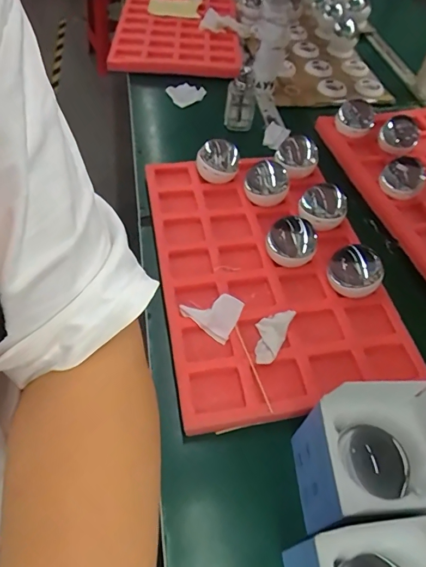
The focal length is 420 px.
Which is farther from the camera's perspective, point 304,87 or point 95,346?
point 304,87

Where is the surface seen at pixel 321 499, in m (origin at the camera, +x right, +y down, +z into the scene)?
(0.108, 0.216, 0.416)

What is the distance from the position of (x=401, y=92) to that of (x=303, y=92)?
0.320 metres

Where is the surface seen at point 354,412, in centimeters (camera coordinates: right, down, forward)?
(14.2, 12.9, 41.8)

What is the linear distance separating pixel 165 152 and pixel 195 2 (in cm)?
53.0

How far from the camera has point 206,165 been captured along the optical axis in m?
0.723

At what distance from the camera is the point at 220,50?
1.075 m

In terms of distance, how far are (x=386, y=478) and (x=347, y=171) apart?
23.42 inches

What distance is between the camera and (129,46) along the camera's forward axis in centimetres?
108.2

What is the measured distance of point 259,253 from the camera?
2.190 ft

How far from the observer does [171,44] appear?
3.498 ft

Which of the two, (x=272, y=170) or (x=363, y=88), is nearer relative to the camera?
(x=272, y=170)

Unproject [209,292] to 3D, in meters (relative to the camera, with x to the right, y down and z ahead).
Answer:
(-0.005, 0.013, 0.614)

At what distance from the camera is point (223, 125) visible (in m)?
0.939

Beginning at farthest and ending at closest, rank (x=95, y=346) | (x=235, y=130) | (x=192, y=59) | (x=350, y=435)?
(x=192, y=59) > (x=235, y=130) > (x=350, y=435) > (x=95, y=346)

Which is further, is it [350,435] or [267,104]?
[267,104]

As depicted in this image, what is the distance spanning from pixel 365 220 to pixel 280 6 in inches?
18.49

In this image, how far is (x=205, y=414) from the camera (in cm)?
49.9

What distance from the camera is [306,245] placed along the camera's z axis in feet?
1.933

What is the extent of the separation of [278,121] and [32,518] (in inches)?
35.88

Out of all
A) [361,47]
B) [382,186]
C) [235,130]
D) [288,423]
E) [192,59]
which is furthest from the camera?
[361,47]

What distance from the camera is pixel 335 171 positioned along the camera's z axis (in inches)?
33.43

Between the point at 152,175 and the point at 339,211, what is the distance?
1.102ft
